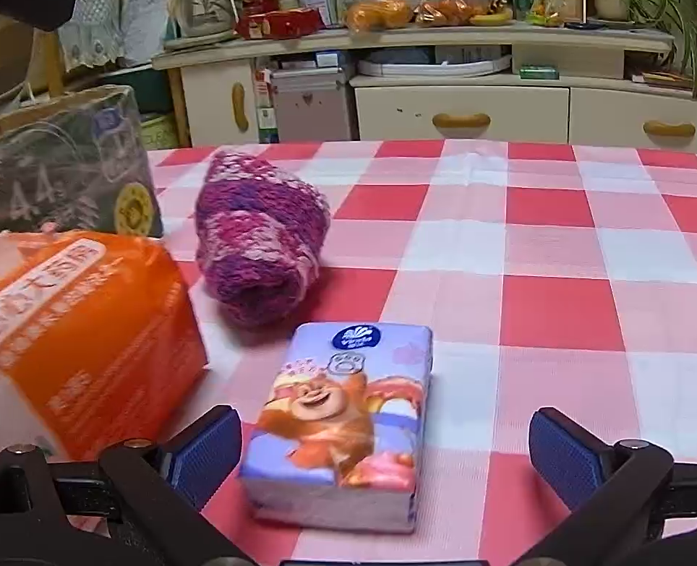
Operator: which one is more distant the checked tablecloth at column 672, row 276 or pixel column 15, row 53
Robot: pixel column 15, row 53
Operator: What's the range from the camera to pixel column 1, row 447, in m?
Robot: approx. 0.111m
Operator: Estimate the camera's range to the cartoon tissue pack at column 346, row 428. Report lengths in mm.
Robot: approx. 138mm
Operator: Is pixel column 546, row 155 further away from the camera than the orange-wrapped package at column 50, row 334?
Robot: yes
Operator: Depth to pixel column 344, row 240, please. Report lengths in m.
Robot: approx. 0.297m
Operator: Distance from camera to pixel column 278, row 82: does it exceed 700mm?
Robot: yes
